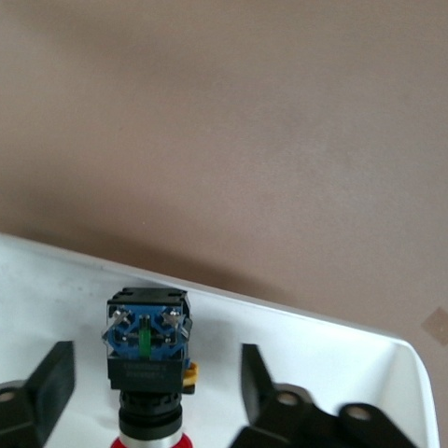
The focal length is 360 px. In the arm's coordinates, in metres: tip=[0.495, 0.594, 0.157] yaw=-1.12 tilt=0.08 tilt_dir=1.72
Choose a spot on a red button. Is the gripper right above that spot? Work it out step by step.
Red button: at (148, 355)
Where the gripper would land: (159, 356)
Error right in the picture ≈ -0.005 m
Error up in the picture ≈ 0.002 m
Picture right, in the arm's axes = (cos(yaw), sin(yaw)) = (cos(-1.12), sin(-1.12)) = (0.436, -0.900)
Picture up, in the arm's axes = (-sin(yaw), cos(yaw)) = (0.900, 0.436)
Move = error right × picture right + error up × picture up = -0.005 × (0.436, -0.900) + 0.002 × (0.900, 0.436) = (0.000, 0.005) m
New position = tip + move = (0.495, 0.594) + (0.000, 0.005) = (0.495, 0.599) m
Distance to move = √(0.000² + 0.005²) = 0.005 m
Lined up (within 0.02 m)? 0.005 < 0.02, so yes
